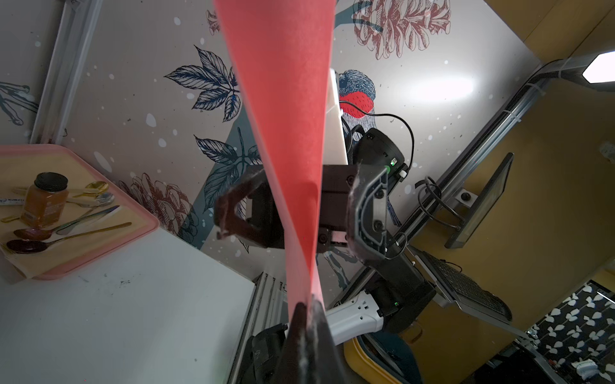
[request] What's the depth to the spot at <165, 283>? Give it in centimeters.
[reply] 52.0 centimeters
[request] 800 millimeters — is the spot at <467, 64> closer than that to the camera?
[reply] yes
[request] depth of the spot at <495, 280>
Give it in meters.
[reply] 0.779 meters
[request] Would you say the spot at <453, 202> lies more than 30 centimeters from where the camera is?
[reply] yes
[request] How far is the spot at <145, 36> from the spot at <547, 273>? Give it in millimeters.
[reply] 1446 millimeters
